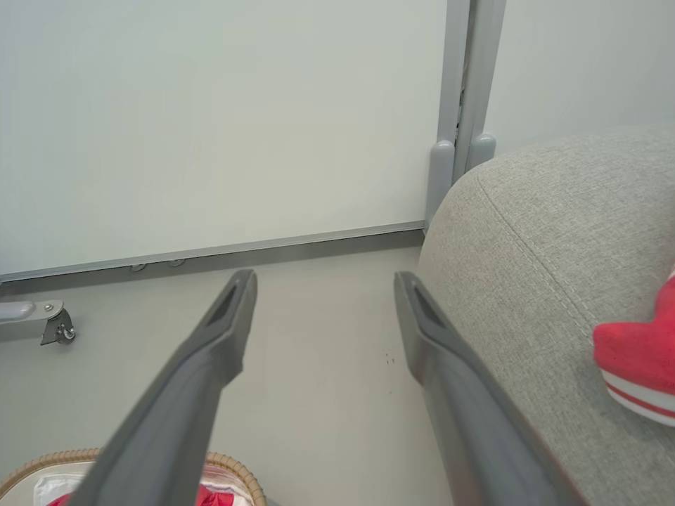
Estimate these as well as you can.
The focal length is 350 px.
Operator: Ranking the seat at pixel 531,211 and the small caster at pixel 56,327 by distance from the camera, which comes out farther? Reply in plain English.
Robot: The small caster is more distant.
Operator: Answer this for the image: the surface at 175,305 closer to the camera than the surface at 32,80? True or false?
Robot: false
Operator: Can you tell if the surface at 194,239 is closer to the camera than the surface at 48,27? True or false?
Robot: false
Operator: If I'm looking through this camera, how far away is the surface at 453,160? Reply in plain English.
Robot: Maybe 61.1 centimetres.
